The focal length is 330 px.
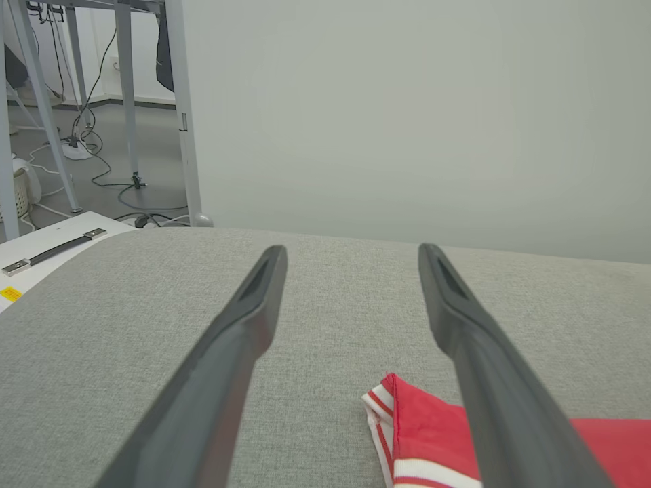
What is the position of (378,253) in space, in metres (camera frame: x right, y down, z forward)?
(0.064, 0.011, 0.403)

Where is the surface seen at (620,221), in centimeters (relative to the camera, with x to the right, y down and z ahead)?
(55.5, -4.1, 58.3)

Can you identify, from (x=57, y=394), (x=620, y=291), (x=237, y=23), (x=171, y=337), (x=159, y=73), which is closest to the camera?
(x=57, y=394)

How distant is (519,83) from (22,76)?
215.9 centimetres

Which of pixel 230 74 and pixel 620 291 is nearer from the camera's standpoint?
pixel 620 291

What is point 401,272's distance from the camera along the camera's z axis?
1.197ft

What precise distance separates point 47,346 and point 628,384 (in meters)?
0.458

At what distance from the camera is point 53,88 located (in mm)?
1758

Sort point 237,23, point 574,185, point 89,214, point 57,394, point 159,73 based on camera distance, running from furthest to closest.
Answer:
point 159,73
point 89,214
point 574,185
point 237,23
point 57,394

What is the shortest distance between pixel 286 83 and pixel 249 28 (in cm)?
9.6

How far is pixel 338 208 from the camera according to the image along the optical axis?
25.12 inches

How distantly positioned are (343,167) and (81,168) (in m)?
1.320

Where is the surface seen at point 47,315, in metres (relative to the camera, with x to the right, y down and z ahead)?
(-0.237, 0.061, 0.286)

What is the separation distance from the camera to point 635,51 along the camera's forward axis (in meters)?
0.448

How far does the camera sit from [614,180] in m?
0.548

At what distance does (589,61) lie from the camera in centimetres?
46.4

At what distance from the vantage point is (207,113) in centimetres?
57.5

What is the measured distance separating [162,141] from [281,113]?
150.4 centimetres

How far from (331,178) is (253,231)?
22.7cm

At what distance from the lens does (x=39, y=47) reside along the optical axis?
1.611m

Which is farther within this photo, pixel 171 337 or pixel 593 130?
pixel 593 130

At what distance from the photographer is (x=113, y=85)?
90.47 inches
